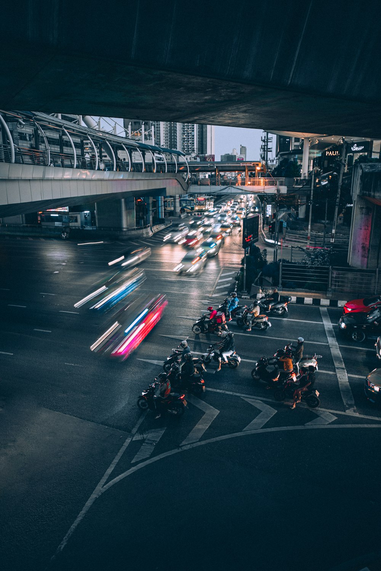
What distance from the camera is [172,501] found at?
8133 millimetres

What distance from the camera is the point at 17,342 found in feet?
54.9

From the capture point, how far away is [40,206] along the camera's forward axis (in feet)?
81.8

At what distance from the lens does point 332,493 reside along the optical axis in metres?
8.30

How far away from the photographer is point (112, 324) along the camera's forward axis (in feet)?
61.1

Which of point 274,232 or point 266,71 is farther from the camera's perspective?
point 274,232

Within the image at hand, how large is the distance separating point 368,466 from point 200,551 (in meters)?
4.89

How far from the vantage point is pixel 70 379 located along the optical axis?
13.4 meters

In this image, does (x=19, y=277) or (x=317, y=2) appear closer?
(x=317, y=2)

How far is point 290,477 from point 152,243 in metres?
38.5

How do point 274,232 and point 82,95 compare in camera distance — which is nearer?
point 82,95

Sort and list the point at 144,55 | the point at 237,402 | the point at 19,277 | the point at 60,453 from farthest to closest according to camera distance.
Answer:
the point at 19,277 > the point at 237,402 > the point at 60,453 > the point at 144,55

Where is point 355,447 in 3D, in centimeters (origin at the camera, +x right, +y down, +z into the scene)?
(458, 450, 980)

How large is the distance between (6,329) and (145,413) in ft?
34.8

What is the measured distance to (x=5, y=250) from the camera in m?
39.2

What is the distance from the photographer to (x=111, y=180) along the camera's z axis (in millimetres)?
33062

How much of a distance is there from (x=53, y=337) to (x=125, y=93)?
1282 cm

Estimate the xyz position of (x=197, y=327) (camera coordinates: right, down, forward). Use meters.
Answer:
(0.37, 2.09, 17.53)

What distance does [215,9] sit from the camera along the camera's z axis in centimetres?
577

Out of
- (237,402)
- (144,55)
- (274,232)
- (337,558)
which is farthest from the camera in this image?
(274,232)

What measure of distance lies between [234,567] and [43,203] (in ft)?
77.1

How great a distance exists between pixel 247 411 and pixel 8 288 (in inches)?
820

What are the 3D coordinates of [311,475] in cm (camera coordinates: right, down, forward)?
(303, 476, 883)
